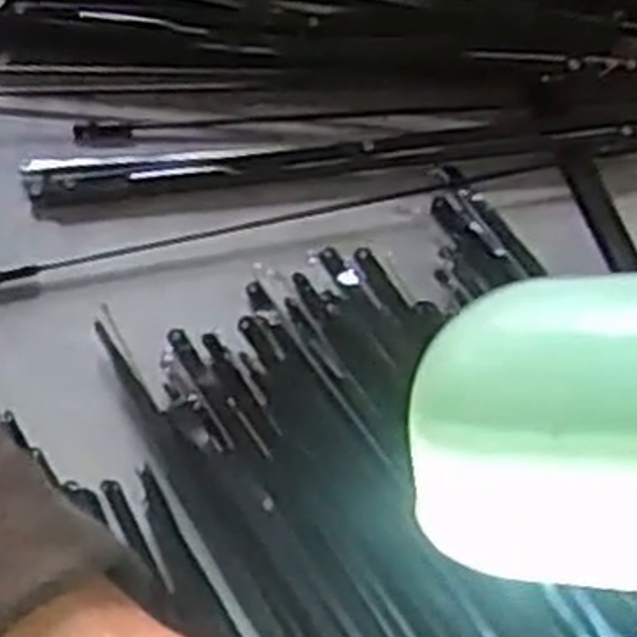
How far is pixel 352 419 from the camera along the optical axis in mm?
306

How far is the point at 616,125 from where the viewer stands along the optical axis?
1.209 feet

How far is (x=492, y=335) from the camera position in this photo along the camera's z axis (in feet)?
0.30

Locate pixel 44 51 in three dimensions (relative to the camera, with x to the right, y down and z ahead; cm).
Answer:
(-8.0, -7.8, 35.5)

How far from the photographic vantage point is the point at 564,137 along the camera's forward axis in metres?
0.36

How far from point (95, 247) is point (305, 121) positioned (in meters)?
0.07

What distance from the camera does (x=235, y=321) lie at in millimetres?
326

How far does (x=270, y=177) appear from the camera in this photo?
1.148 ft

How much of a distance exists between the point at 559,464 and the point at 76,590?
5.72 inches

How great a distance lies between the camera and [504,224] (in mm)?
352

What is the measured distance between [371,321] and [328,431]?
3.2cm

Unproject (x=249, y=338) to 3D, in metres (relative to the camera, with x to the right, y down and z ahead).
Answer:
(-0.018, 0.005, 0.324)

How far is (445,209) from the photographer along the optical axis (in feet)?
1.15

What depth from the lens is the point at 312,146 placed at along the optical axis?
35.8 centimetres

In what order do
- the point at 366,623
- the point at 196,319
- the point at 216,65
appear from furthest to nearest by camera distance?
the point at 216,65 > the point at 196,319 > the point at 366,623

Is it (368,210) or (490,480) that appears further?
(368,210)

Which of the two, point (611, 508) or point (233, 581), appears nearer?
point (611, 508)

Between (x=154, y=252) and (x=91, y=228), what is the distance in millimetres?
19

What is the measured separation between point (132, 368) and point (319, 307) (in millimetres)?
52

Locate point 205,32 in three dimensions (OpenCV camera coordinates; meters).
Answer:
(-0.033, -0.084, 0.361)

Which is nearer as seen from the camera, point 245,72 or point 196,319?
point 196,319

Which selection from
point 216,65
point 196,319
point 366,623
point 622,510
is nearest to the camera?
point 622,510
